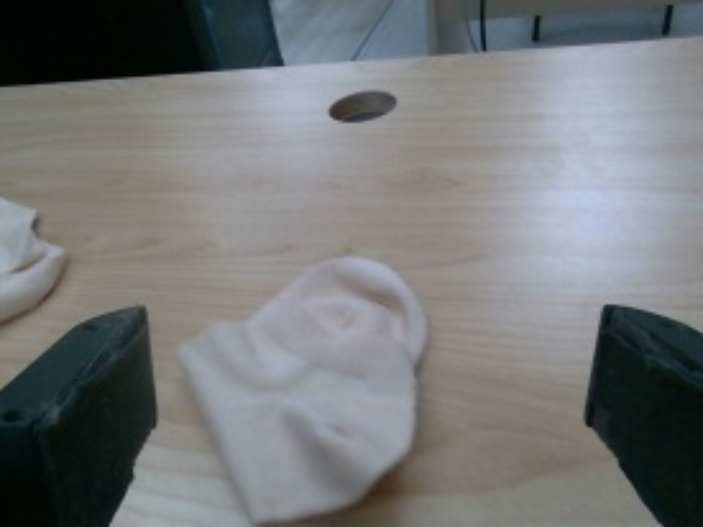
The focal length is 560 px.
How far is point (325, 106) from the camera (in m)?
0.41
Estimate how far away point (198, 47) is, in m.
1.46
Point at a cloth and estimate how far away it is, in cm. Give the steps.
Position in the image: (302, 379)
Opposite edges: (218, 443), (426, 338)
Apparent span = sqrt((426 - 218)^2 + (443 - 338)^2) = 233 px
Actual span ≈ 9.0 cm
Distance from the camera = focal length * actual span / apparent span = 560 * 9.0 / 233 = 21.6 cm
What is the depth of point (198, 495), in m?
0.20
